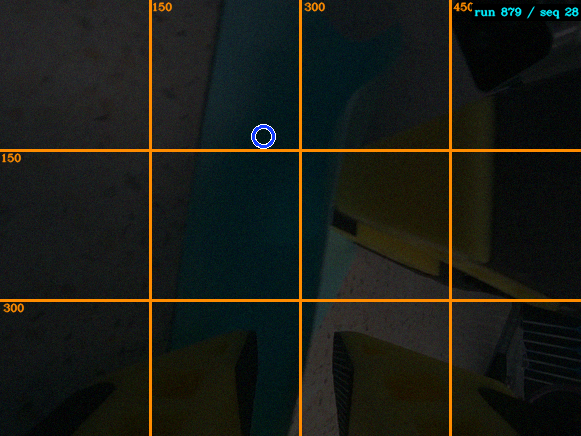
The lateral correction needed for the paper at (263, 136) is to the left.
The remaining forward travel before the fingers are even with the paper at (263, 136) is five centimetres.
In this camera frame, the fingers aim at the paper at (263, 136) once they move up.
